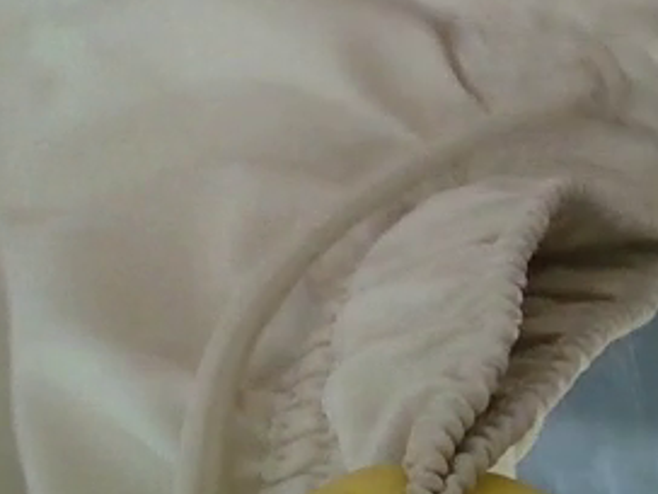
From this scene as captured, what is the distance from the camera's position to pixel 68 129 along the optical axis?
270mm

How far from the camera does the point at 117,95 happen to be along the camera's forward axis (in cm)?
26.0

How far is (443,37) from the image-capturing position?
20.0 cm

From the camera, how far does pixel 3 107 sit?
0.958 feet

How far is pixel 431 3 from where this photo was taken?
0.202 meters

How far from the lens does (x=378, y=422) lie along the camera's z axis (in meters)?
0.105

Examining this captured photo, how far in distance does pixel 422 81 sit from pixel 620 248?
57mm

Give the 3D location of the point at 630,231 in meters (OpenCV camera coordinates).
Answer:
(0.056, -0.003, 0.170)

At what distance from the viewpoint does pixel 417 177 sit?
0.634ft

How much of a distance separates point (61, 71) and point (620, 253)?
174 mm

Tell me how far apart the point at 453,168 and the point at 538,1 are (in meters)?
0.039

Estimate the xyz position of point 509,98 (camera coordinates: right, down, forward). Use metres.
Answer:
(0.037, -0.030, 0.190)

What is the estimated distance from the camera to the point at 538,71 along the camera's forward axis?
187 mm

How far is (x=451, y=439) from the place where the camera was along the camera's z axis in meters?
0.094

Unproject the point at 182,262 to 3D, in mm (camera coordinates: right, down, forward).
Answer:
(-33, 3, 223)
